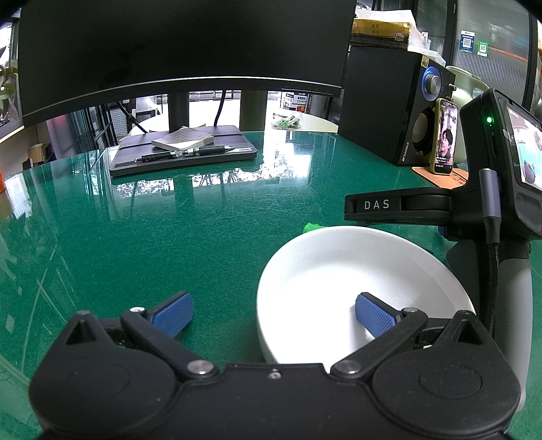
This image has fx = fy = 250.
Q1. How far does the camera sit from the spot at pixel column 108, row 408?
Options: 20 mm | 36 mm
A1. 36 mm

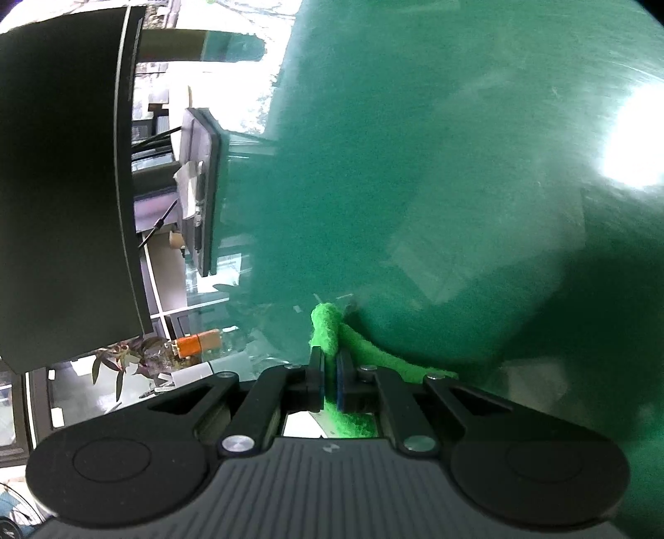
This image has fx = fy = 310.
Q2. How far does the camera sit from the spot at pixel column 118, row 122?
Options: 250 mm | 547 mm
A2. 250 mm

